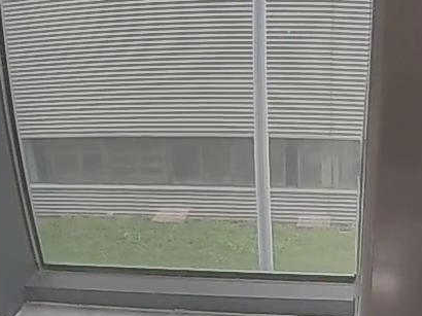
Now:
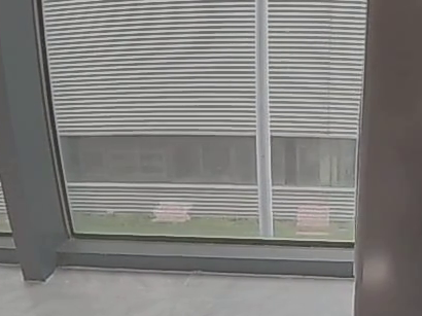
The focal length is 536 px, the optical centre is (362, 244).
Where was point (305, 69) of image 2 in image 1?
[305, 73]
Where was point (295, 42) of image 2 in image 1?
[296, 45]
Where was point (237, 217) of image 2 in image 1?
[224, 248]
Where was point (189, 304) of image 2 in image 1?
out of view
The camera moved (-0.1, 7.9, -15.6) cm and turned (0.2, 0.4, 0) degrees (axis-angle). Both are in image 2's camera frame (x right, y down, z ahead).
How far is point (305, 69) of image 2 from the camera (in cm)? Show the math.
In image 1: (305, 73)
Lens distortion: too large to triangulate
Depth ~ 116.0 cm
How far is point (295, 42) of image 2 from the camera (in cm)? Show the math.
In image 1: (296, 45)
Lens distortion: too large to triangulate
Depth ~ 113.3 cm
